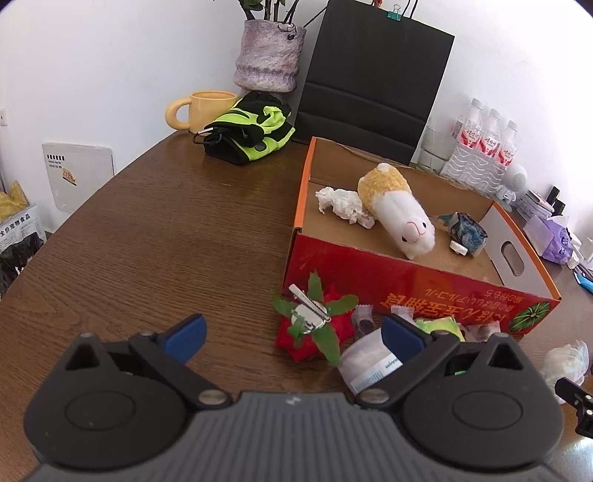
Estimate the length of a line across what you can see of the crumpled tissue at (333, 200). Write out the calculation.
Real size ≈ 6.9 cm
Endpoints: (314, 193), (368, 213)
Apparent size = √((368 − 314)² + (213 − 193)²) = 58 px
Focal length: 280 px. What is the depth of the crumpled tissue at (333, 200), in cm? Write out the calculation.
Depth = focal length × real size / apparent size = 280 × 6.9 / 58 = 33.3 cm
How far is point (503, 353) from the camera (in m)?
0.071
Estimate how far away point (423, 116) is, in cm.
46.1
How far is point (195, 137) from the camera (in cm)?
39.6
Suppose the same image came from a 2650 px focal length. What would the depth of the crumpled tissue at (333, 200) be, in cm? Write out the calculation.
Depth = focal length × real size / apparent size = 2650 × 6.9 / 58 = 315.3 cm
